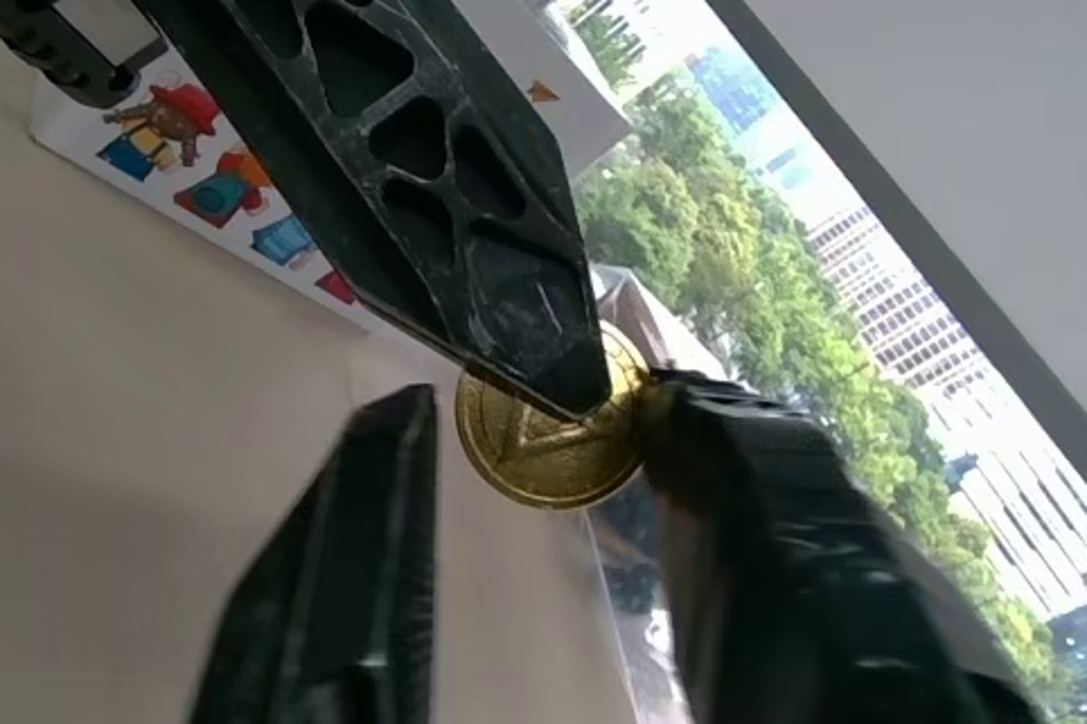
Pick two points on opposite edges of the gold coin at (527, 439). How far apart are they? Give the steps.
True size: about 1.9 cm
Edges: (471, 460), (632, 401)
Size in pixels = sqrt((632 - 471)^2 + (460 - 401)^2) = 171 px
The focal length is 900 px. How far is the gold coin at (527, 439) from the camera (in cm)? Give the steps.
Depth = focal length * true size / size in pixels = 900 * 1.9 / 171 = 10.0 cm
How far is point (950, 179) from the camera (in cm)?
66.0
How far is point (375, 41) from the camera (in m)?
0.088
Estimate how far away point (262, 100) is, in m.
0.085
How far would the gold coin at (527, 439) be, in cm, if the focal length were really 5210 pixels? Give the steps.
Depth = focal length * true size / size in pixels = 5210 * 1.9 / 171 = 57.9 cm
